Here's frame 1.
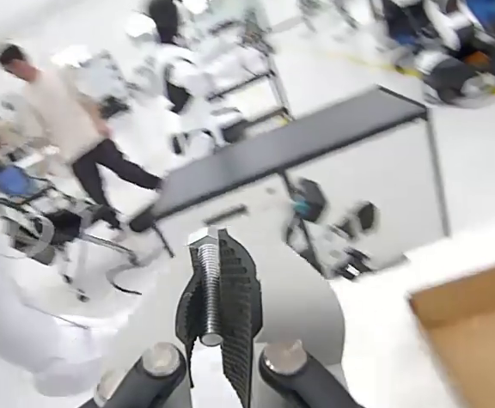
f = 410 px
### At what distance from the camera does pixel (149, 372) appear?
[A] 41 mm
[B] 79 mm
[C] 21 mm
B

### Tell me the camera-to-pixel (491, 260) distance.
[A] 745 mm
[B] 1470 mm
A

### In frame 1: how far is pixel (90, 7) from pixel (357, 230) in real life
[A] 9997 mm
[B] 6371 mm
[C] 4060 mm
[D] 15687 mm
B

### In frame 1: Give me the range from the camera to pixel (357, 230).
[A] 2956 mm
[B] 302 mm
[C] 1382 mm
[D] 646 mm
D

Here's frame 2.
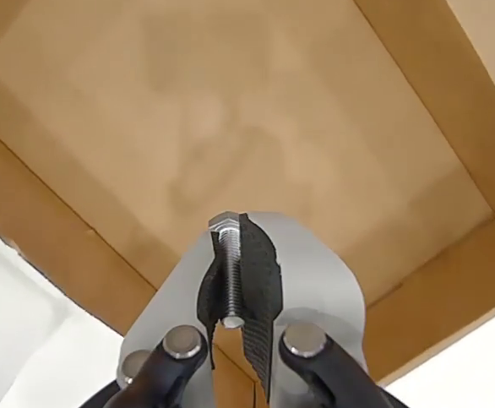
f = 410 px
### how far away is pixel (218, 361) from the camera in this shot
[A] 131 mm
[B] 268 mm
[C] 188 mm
B

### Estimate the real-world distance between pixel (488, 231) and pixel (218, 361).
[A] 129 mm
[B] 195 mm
B

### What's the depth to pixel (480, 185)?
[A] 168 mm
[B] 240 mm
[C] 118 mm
B

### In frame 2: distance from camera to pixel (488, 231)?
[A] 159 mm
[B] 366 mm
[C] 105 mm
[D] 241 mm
D

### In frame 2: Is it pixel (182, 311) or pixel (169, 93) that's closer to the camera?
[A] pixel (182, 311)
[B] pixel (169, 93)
A

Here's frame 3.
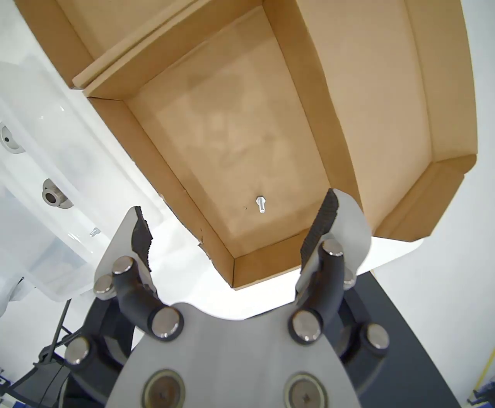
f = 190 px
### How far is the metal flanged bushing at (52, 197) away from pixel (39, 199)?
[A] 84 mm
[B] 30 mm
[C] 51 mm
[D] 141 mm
C

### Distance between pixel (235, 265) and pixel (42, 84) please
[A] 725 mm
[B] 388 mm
B

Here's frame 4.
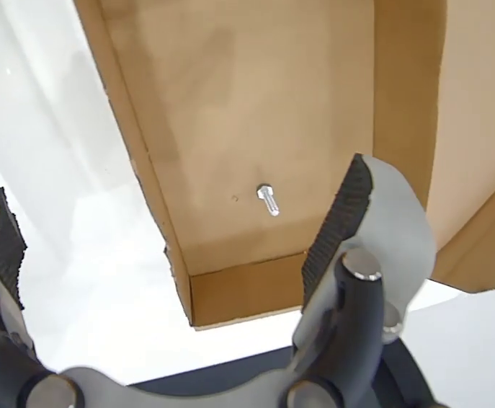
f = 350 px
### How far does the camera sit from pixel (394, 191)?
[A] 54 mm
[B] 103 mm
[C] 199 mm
B

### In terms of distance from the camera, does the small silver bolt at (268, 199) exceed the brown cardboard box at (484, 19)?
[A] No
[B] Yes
B

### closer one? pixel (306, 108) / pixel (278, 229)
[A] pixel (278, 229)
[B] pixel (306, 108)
B

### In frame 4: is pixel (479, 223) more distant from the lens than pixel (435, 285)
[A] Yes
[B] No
B

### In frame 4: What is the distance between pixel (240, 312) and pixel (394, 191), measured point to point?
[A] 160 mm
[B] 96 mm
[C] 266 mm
C

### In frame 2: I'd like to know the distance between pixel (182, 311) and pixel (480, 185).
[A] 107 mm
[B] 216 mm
B

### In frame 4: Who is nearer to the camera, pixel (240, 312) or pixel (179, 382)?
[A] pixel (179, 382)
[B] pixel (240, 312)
B

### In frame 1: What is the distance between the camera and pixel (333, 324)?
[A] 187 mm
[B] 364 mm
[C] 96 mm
C

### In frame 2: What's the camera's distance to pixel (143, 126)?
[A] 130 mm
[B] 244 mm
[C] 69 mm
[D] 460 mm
B

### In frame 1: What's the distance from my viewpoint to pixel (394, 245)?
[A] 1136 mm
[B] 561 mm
A

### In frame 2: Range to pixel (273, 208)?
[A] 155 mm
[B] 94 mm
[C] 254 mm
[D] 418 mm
C

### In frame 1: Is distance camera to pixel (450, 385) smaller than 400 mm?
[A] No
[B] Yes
A

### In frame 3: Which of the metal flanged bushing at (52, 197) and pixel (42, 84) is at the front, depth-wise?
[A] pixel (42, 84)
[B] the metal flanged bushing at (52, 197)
A

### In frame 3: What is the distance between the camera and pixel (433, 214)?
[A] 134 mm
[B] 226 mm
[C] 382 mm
B

